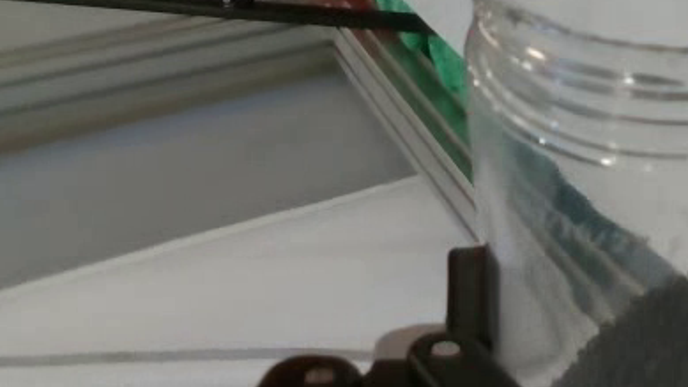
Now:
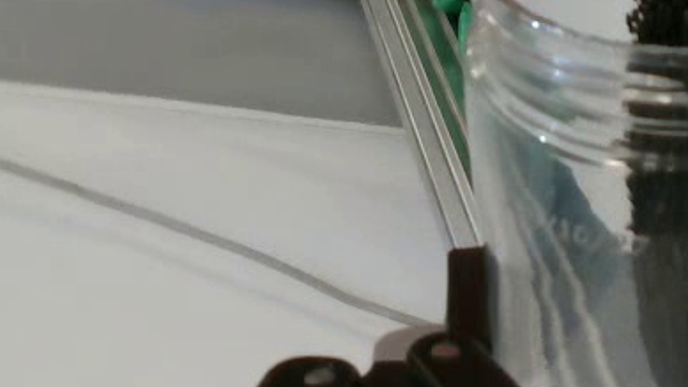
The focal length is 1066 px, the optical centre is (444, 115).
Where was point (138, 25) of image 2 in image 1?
[143, 176]
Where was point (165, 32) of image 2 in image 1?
[170, 172]
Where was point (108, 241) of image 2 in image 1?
out of view
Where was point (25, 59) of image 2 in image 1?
[46, 249]
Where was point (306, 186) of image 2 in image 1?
[344, 266]
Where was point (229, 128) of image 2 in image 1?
[254, 239]
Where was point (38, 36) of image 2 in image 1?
[52, 223]
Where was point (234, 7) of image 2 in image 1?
[228, 123]
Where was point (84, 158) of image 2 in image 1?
[125, 321]
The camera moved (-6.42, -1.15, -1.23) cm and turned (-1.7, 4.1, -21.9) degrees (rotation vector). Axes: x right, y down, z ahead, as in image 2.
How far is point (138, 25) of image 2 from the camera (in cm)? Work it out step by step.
Same point in image 1: (143, 176)
Lens distortion: small
Without the rotation = (143, 176) rotated by (1.7, -4.1, 21.9) degrees = (65, 12)
Shift in x = 65 - 138 = -73 px
Pixels from centre = 65 - 444 = -379 px
Depth = (focal length * move right - pixels from centre * move ahead) / shift = (1066 * (-6.42) - (-379) * (-1.23)) / (-73) = (-6843.72 - 466.17) / (-73) = -7309.89 / (-73) = 100.1 cm
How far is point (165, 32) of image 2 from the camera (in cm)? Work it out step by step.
Same point in image 1: (170, 172)
Lens distortion: small
Without the rotation = (170, 172) rotated by (1.7, -4.1, 21.9) degrees = (93, 19)
Shift in x = 93 - 165 = -72 px
Pixels from centre = 93 - 444 = -351 px
Depth = (focal length * move right - pixels from centre * move ahead) / shift = (1066 * (-6.42) - (-351) * (-1.23)) / (-72) = (-6843.72 - 431.73) / (-72) = -7275.45 / (-72) = 101.0 cm
